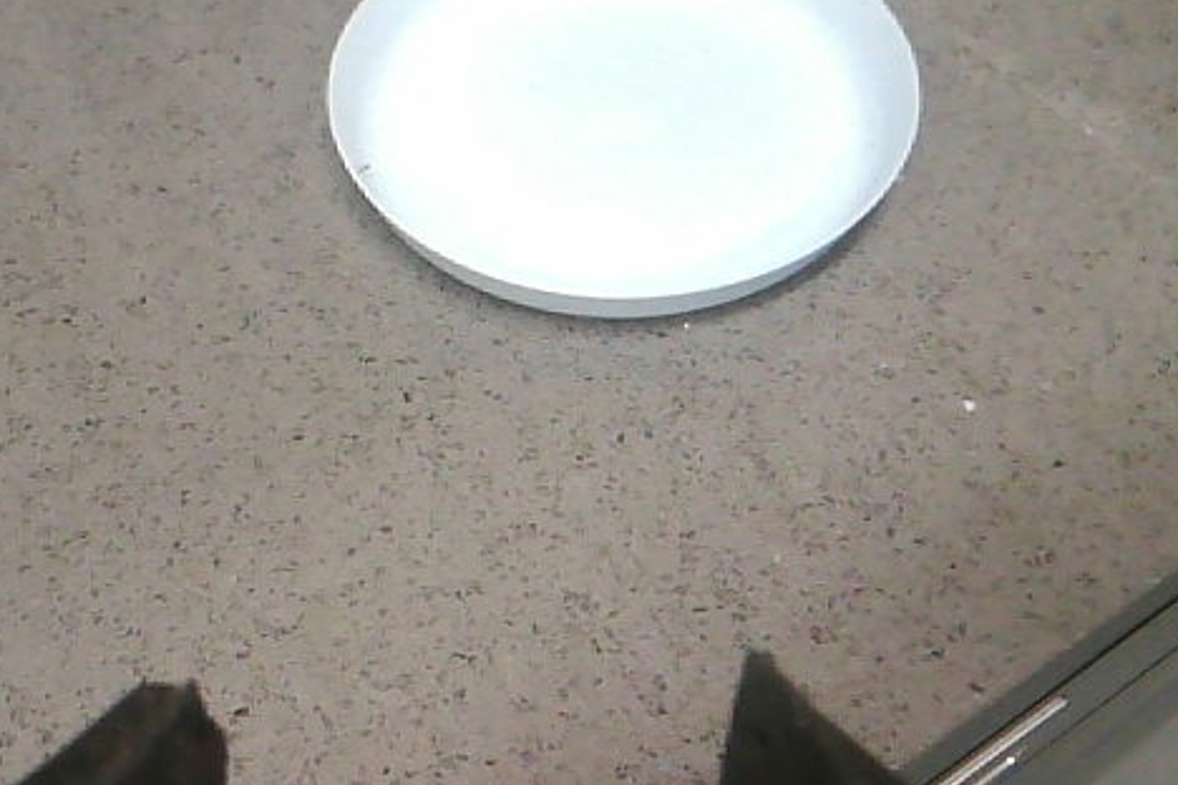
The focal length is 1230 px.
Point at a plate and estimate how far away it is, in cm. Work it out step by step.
Position in the image: (610, 132)
Endpoints: (333, 130), (914, 130)
Apparent span = 914 - 333 = 581 px
Actual span ≈ 17.7 cm
Distance from the camera = focal length * actual span / apparent span = 1230 * 17.7 / 581 = 37.5 cm
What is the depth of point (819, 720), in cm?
10.5
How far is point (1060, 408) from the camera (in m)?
0.34
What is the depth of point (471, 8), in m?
0.43
